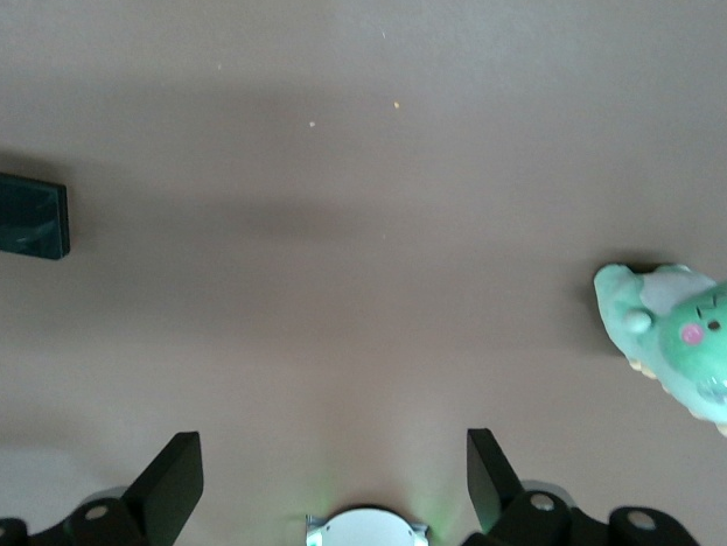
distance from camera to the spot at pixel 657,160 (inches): 17.7
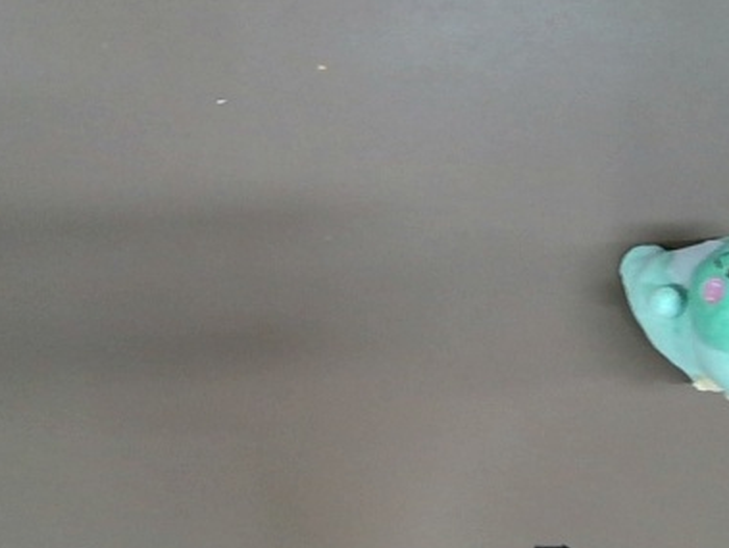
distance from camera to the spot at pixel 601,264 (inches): 24.3
